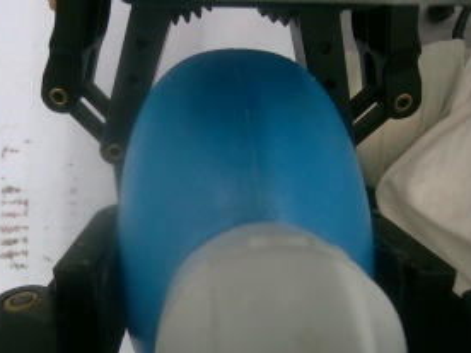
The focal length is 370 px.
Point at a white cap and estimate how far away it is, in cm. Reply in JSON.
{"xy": [280, 335], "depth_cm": 4.9}
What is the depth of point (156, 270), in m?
0.068
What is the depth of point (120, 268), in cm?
7.9
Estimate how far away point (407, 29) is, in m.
0.095
